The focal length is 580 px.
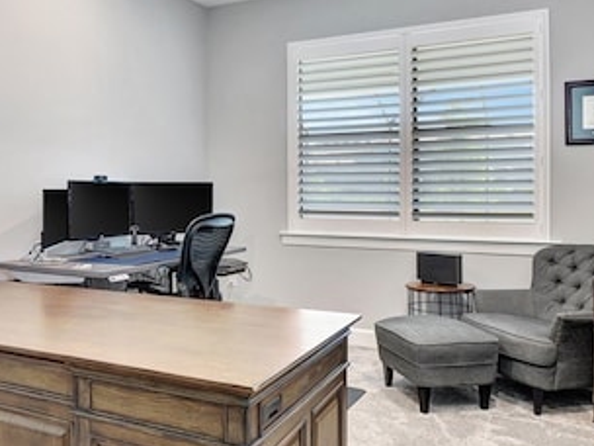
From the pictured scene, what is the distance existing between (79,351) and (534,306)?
3274mm

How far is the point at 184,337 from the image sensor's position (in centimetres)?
179

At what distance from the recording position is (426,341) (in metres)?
3.46

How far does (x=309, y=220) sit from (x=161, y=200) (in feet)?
4.47

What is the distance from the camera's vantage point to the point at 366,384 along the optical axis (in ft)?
12.9

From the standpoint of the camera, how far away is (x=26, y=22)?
11.2 feet

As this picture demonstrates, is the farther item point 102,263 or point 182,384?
point 102,263

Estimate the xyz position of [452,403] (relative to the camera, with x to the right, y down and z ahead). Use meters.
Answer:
(0.88, 1.06, 3.66)

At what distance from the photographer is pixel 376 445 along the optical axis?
302 cm

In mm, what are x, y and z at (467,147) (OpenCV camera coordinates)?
(1250, -575, 4601)

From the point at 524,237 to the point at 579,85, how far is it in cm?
111

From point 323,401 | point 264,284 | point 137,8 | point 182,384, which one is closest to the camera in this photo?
point 182,384

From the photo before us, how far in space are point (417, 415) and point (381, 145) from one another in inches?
87.5

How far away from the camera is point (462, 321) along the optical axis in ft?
12.8

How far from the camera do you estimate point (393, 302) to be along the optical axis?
15.8ft

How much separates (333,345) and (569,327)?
2.04 metres

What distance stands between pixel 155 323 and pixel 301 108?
11.4ft

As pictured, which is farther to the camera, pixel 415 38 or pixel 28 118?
pixel 415 38

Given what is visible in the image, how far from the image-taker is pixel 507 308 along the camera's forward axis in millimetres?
4120

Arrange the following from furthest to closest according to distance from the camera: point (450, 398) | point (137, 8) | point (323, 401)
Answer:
point (137, 8) > point (450, 398) > point (323, 401)

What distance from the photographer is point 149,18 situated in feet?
15.1

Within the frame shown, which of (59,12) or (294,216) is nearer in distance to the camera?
(59,12)

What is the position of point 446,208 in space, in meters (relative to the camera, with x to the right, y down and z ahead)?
(1.11, -0.12, 4.68)
